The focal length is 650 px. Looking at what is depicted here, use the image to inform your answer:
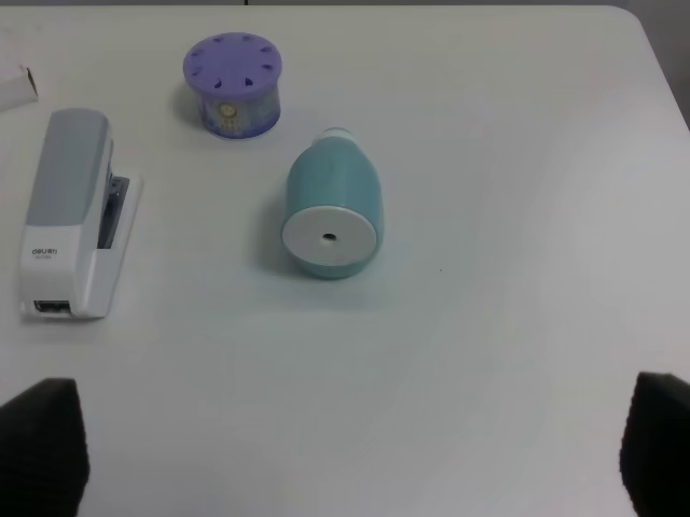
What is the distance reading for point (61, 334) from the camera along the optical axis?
420 mm

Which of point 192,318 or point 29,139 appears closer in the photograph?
point 192,318

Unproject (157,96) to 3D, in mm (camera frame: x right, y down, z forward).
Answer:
(-163, -140, 569)

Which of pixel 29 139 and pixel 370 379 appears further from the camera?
pixel 29 139

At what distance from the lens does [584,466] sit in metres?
0.37

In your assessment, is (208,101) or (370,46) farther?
(370,46)

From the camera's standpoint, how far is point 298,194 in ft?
1.31

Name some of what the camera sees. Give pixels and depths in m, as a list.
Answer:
- sharpener [332, 210]: 0.389 m

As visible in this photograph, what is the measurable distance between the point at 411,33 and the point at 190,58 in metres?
0.23

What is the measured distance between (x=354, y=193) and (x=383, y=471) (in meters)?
0.16

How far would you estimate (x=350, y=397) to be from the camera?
1.300 ft

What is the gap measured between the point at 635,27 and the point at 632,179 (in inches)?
8.65

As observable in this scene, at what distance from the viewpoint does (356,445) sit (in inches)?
14.88

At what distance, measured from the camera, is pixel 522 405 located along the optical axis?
39.6cm

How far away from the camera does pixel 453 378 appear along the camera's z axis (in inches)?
15.98

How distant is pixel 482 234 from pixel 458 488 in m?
0.19

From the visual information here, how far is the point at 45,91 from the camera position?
56.9 cm

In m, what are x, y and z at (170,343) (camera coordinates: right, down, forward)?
(-0.112, 0.053, 0.417)
